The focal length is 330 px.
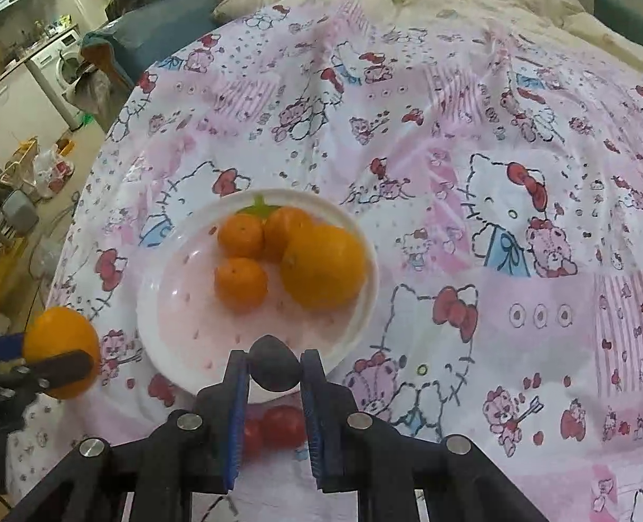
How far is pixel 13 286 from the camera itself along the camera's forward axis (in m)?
1.026

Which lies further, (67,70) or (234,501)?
(67,70)

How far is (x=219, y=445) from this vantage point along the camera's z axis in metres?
0.067

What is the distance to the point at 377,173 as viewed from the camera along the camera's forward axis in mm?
309

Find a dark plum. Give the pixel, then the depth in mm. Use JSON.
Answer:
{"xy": [274, 364], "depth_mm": 117}

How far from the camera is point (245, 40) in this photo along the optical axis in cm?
48.5

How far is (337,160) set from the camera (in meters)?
0.328

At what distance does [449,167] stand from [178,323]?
293 mm

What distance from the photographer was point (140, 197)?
0.326 metres

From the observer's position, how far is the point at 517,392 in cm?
19.0

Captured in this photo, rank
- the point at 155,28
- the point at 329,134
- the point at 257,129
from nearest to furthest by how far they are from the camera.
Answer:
the point at 329,134
the point at 257,129
the point at 155,28

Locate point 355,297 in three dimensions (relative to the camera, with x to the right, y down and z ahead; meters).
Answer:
(0.025, 0.026, 0.236)

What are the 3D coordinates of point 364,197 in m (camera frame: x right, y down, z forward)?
(0.041, -0.059, 0.301)

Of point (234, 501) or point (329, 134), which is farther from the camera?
point (329, 134)

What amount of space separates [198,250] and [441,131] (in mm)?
296

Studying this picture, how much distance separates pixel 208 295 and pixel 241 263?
53mm

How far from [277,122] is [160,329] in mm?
290

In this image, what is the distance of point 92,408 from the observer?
0.206 m
